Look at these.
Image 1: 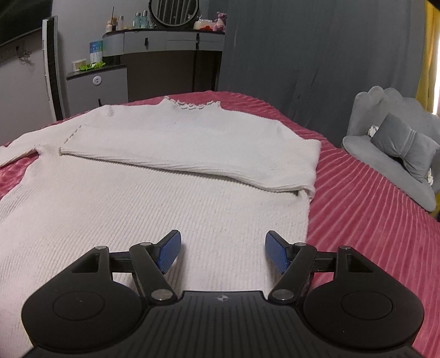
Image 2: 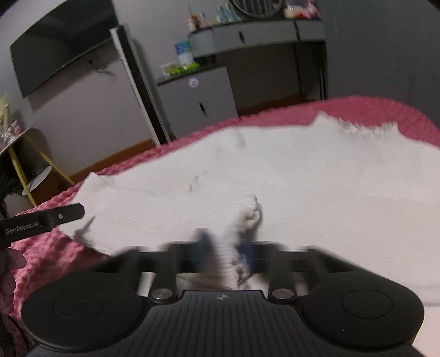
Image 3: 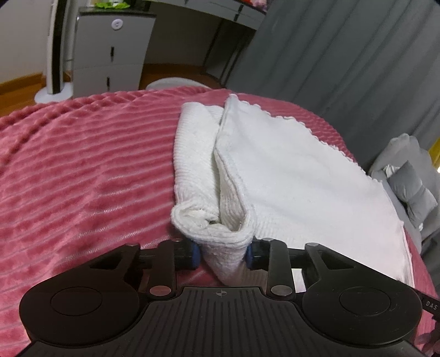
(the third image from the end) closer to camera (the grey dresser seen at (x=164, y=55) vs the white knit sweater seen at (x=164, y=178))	The white knit sweater.
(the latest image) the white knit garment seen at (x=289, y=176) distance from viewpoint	9.1 inches.
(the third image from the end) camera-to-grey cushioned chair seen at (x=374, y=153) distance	23.9 inches.
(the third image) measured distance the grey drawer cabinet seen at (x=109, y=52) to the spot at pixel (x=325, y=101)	48.3 inches.
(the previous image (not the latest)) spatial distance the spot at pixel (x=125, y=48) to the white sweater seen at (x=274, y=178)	50.6 inches.
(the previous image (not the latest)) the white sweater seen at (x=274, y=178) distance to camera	8.6 inches.
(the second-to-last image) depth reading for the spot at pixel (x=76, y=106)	50.9 inches.
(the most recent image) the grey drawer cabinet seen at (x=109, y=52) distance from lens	30.9 inches.
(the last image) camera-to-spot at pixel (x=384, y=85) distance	29.7 inches.
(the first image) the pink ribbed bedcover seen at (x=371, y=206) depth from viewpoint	9.7 inches.
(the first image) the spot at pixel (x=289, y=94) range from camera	44.2 inches.
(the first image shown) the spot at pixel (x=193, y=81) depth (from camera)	71.1 inches.
